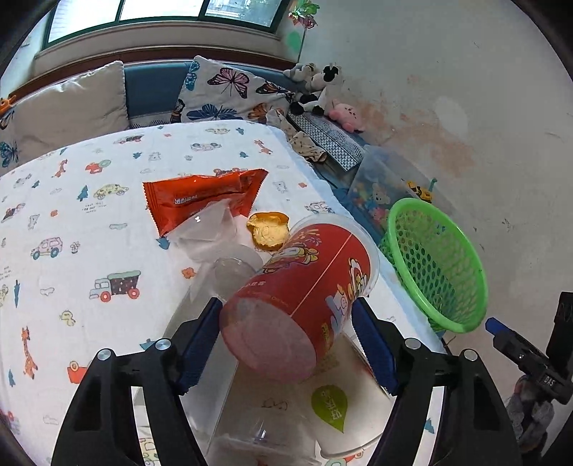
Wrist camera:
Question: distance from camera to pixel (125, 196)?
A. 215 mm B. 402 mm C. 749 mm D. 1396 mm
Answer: A

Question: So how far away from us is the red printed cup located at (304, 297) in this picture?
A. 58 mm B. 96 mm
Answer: B

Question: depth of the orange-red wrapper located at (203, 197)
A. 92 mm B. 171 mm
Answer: B

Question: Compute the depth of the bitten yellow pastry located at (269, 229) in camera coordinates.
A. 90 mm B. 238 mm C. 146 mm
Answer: B

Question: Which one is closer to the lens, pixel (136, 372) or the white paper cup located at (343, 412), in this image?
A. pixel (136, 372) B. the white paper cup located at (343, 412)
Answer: A

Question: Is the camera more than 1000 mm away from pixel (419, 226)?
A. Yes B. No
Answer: B

